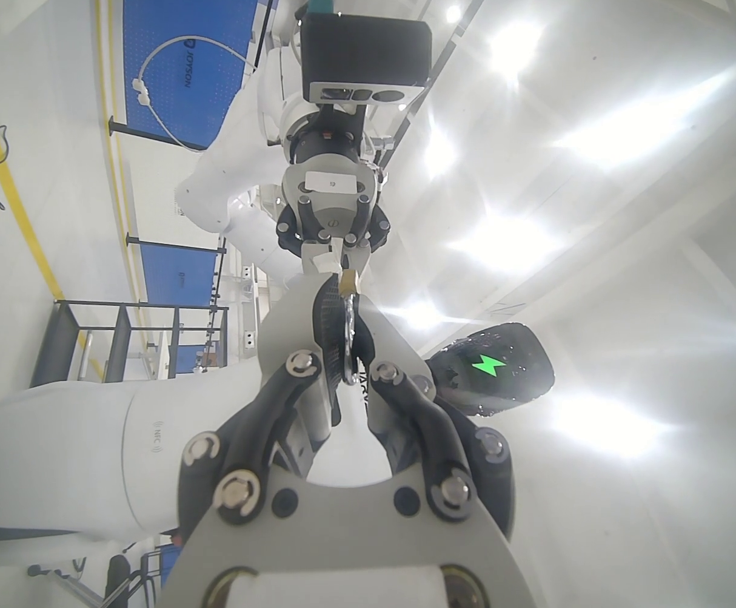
i need the depth for pixel [570, 363]
(Unit: feet) No need to be exact. 13
i need the depth for pixel [499, 38]
(Unit: feet) No need to be exact. 12
i need the depth for pixel [665, 261]
(Unit: feet) No need to be exact. 10
i need the depth for pixel [613, 378]
(Unit: feet) No need to be exact. 11
i need the depth for pixel [627, 165]
(Unit: feet) No need to be exact. 10
i need the depth for pixel [410, 172]
(Unit: feet) No need to be exact. 17
Tell me how far it is between pixel [410, 172] and pixel [627, 165]. (Unit: feet) No need to be exact. 10
